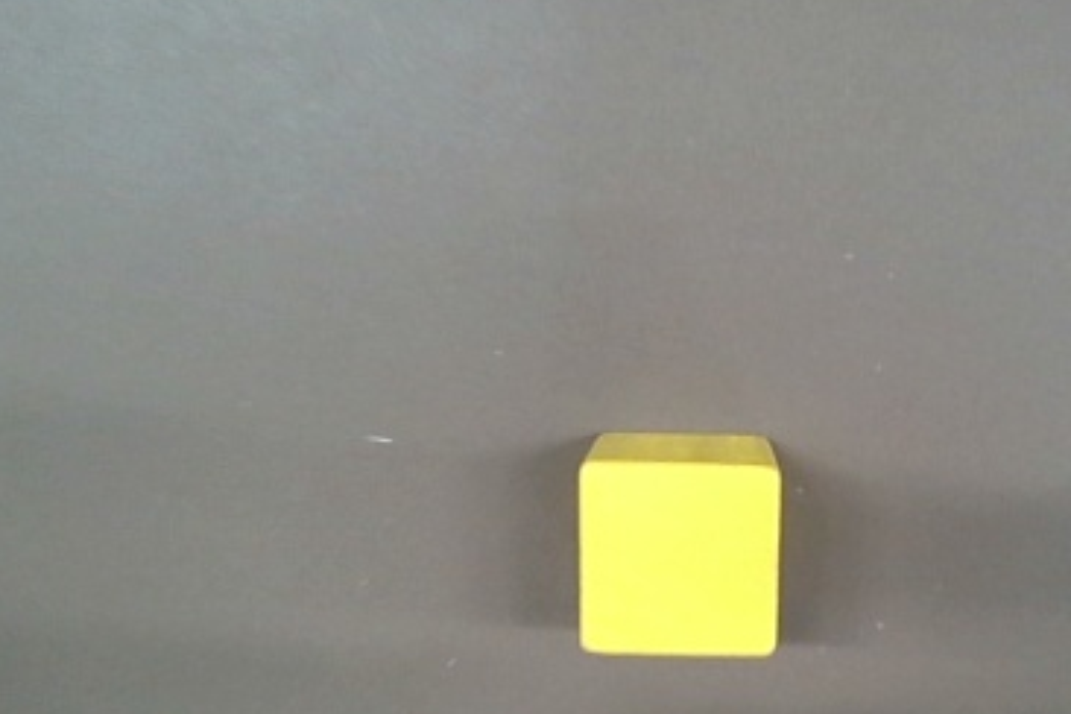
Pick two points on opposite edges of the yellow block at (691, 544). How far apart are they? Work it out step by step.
Actual size ≈ 4.9 cm
Endpoints: (580, 544), (776, 544)
Apparent size = 776 - 580 = 196 px
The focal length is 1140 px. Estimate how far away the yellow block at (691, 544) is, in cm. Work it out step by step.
Distance = focal length · actual size / apparent size = 1140 · 4.9 / 196 = 28.5 cm
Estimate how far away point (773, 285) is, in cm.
31.5
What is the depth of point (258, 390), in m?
0.32
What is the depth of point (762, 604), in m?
0.28
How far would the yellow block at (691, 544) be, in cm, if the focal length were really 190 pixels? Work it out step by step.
Distance = focal length · actual size / apparent size = 190 · 4.9 / 196 = 4.8 cm
